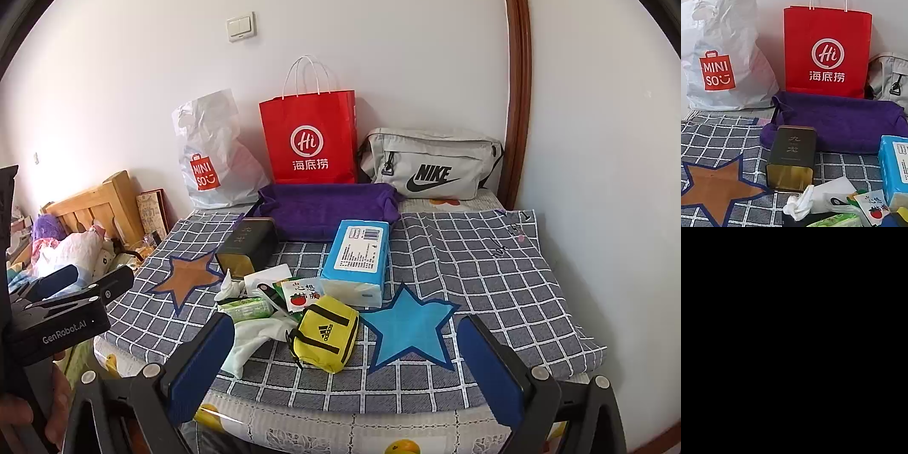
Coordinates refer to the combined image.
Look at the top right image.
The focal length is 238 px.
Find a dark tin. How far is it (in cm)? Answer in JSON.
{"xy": [791, 159], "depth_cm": 39.4}
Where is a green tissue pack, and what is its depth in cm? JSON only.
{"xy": [830, 224], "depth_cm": 29.3}
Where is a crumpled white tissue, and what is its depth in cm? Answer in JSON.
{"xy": [799, 205], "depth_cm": 33.9}
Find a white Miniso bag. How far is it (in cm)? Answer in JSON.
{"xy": [724, 56], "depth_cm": 52.3}
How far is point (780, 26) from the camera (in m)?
0.660
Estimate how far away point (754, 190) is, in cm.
41.9
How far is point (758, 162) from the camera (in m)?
0.472
